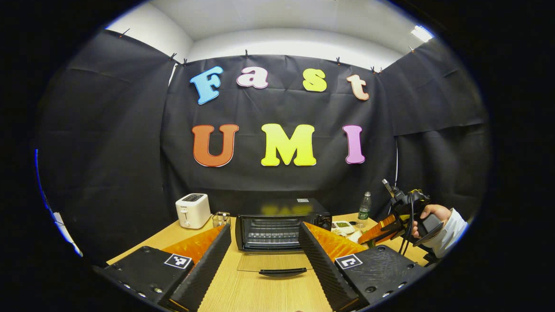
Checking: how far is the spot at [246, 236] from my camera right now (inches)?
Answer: 18.3 in
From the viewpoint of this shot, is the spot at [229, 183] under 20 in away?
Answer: no
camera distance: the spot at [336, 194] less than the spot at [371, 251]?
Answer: no
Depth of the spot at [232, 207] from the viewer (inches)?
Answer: 33.1 in
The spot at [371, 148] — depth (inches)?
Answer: 36.0 in
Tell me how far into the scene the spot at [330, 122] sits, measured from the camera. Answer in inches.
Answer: 37.4 in
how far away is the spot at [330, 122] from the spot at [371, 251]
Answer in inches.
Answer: 38.9 in
